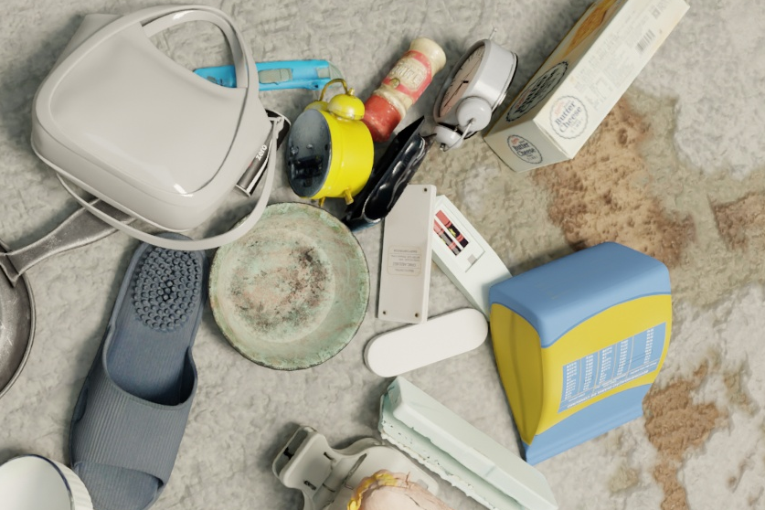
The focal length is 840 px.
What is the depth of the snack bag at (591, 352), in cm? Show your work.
Endpoints: (579, 250), (579, 444)
Real size ≈ 20.0 cm
Size in pixels = 444 − 250 = 194 px
Distance from the camera = focal length × real size / size in pixels = 840 × 20.0 / 194 = 86.6 cm
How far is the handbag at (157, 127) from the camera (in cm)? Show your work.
Endpoints: (31, 122), (284, 122)
Real size ≈ 22.3 cm
Size in pixels = 284 − 31 = 253 px
Distance from the camera = focal length × real size / size in pixels = 840 × 22.3 / 253 = 74.0 cm
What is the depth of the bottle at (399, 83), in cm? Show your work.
Endpoints: (436, 42), (369, 131)
Real size ≈ 10.9 cm
Size in pixels = √((436 − 369)² + (131 − 42)²) = 111 px
Distance from the camera = focal length × real size / size in pixels = 840 × 10.9 / 111 = 82.5 cm
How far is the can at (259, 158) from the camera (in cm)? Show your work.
Endpoints: (279, 113), (246, 196)
Real size ≈ 8.4 cm
Size in pixels = √((279 − 246)² + (196 − 113)²) = 89 px
Distance from the camera = focal length × real size / size in pixels = 840 × 8.4 / 89 = 79.3 cm
